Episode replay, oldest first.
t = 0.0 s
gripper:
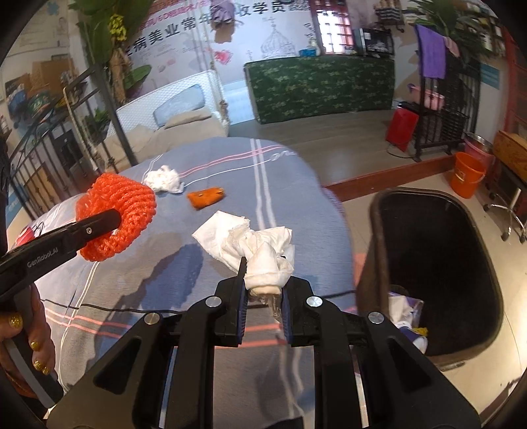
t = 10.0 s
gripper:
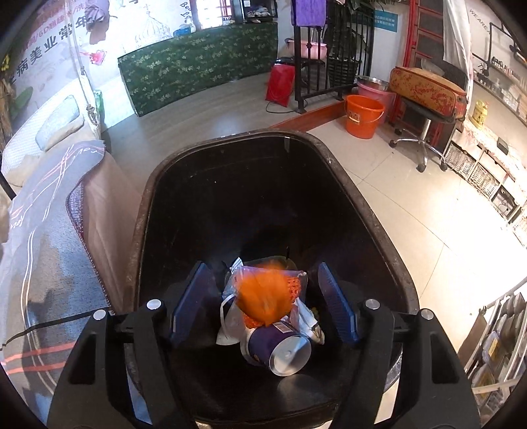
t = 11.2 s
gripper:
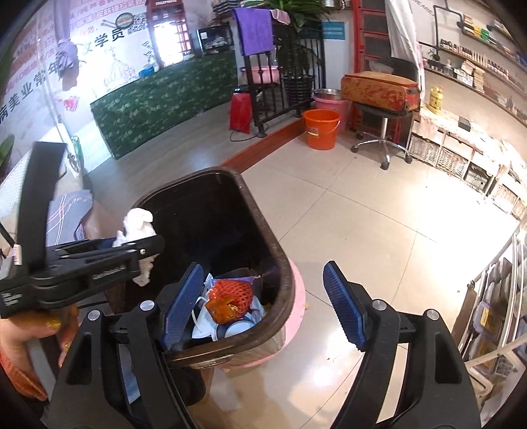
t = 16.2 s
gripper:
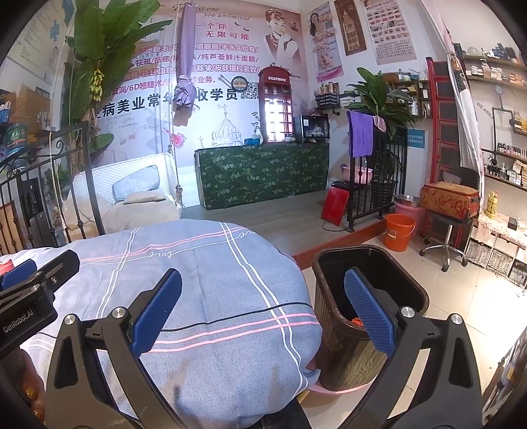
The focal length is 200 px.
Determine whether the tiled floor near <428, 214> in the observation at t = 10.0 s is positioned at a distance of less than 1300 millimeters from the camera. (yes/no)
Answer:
Yes
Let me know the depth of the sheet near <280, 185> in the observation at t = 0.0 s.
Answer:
302 millimeters
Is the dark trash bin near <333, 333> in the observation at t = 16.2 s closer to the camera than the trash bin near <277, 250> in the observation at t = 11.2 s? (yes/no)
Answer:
No
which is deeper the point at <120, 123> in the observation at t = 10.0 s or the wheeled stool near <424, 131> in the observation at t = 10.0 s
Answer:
The point at <120, 123> in the observation at t = 10.0 s
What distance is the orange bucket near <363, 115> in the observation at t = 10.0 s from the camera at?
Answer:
1114 millimeters
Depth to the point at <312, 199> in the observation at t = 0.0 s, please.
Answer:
253 millimeters
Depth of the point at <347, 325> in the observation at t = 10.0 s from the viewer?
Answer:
67 millimeters
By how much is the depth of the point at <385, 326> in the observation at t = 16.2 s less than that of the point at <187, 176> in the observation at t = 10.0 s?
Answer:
188 millimeters
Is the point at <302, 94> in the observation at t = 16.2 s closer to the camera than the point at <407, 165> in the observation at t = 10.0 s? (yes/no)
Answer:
No
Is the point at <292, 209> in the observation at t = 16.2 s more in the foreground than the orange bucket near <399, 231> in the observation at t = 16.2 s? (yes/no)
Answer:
No
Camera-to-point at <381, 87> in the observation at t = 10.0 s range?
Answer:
1155 millimeters
